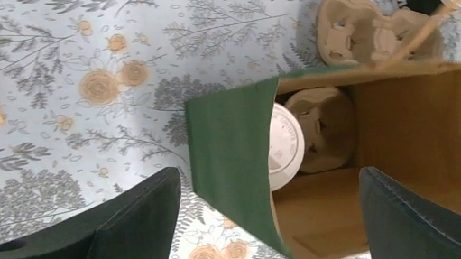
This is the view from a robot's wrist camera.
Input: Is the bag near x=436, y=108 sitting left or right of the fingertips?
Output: right
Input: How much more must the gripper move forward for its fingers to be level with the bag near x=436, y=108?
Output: 6.5 inches
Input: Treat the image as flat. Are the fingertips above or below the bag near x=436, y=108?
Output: below
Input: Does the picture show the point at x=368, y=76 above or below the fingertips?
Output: above
